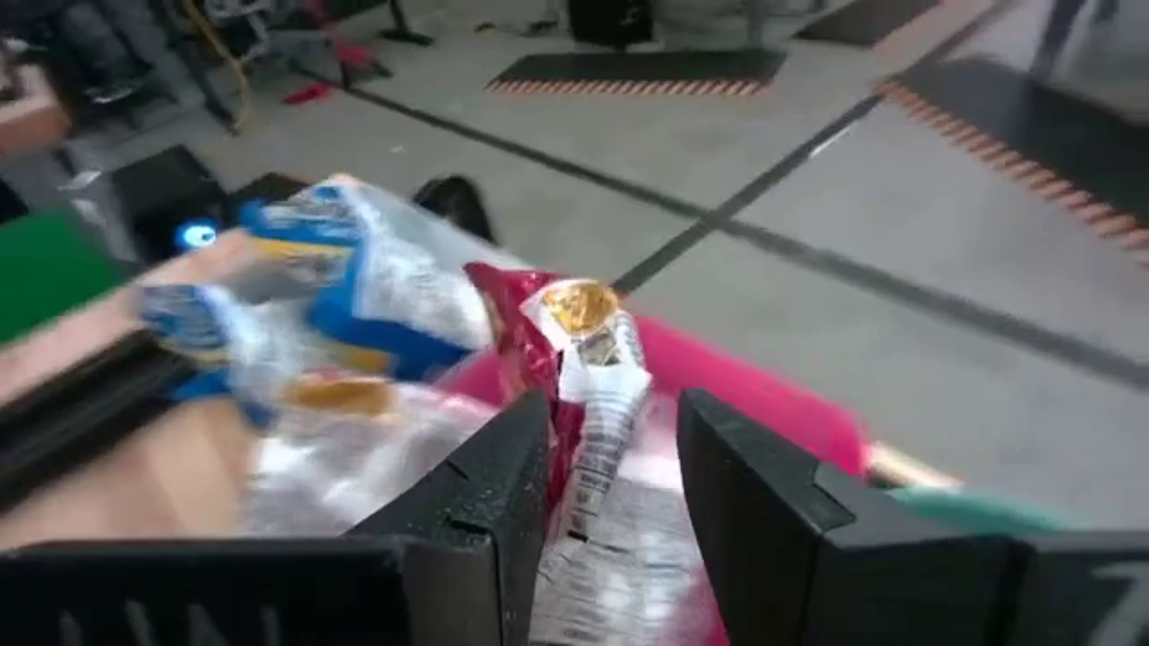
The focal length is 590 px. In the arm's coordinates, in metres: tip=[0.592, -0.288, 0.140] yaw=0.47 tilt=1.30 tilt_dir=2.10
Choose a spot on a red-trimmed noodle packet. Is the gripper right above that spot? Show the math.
Red-trimmed noodle packet: pixel (584, 384)
Spot straight below the gripper: (665, 600)
Error right in the picture ≈ -0.008 m
Error up in the picture ≈ 0.012 m
Picture right, in the arm's axes = (cos(yaw), sin(yaw)) = (cos(0.47), sin(0.47)) = (0.892, 0.453)
Picture up, in the arm's axes = (-sin(yaw), cos(yaw)) = (-0.453, 0.892)
Move = error right * picture right + error up * picture up = -0.008 * (0.892, 0.453) + 0.012 * (-0.453, 0.892) = (-0.013, 0.007) m
Goal = tip + move = (0.592, -0.288) + (-0.013, 0.007) = (0.579, -0.281) m
Length of the move = sqrt((-0.013)^2 + 0.007^2) = 0.015 m
Lined up (within 0.02 m)? 0.015 < 0.02, so yes
